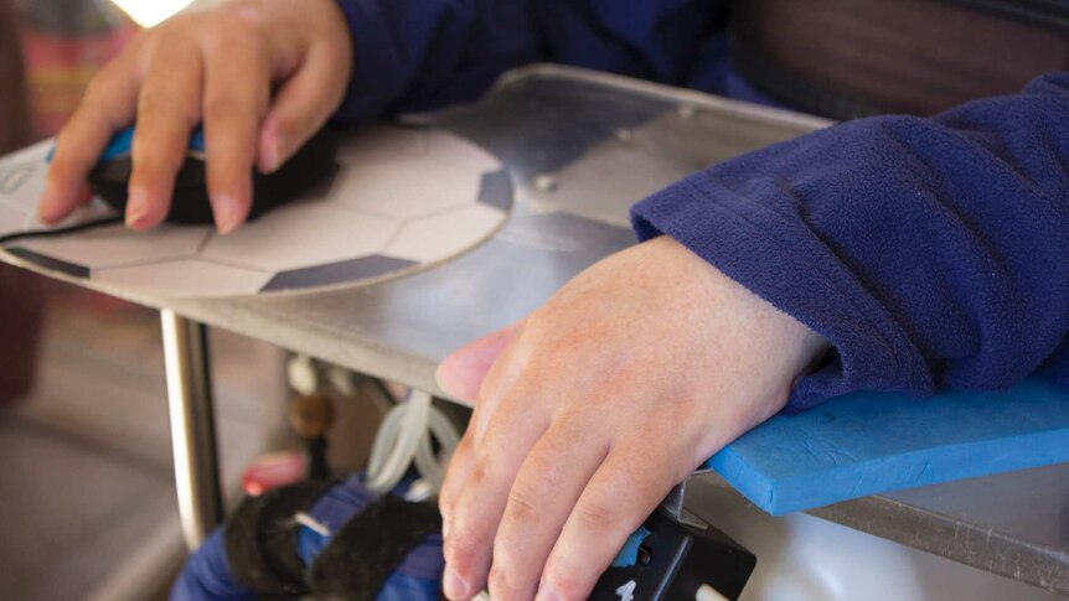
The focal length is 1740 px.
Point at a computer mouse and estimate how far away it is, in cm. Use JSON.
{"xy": [195, 177], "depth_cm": 72.2}
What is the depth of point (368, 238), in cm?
73.1
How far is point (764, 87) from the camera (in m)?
0.893
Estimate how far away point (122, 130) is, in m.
0.749
